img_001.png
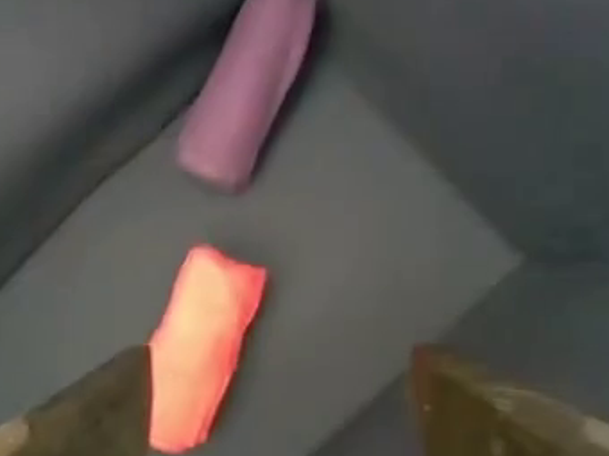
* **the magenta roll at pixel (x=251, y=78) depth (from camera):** 12 in.
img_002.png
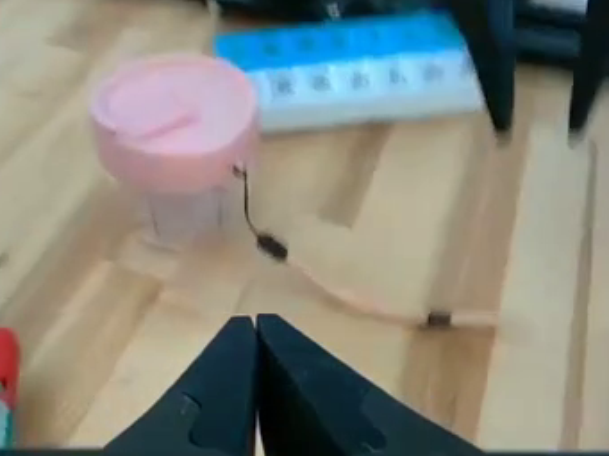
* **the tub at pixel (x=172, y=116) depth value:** 12 in.
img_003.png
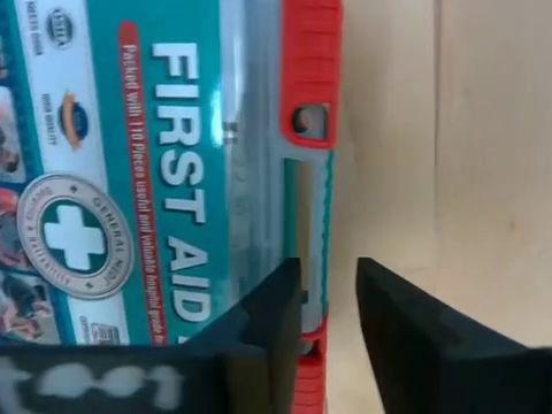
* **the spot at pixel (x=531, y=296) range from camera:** 5 in.
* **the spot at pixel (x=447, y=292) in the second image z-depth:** 14 in.
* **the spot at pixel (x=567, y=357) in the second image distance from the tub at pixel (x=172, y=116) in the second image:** 10 in.
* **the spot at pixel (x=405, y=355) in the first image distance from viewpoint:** 13 in.
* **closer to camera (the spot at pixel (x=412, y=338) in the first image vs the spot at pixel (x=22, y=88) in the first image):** The spot at pixel (x=22, y=88) in the first image.
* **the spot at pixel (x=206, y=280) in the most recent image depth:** 4 in.
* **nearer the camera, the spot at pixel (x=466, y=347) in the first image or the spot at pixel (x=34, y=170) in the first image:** The spot at pixel (x=34, y=170) in the first image.
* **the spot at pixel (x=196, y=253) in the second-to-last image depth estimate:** 14 in.
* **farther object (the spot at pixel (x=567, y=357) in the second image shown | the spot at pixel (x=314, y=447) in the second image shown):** The spot at pixel (x=567, y=357) in the second image shown.
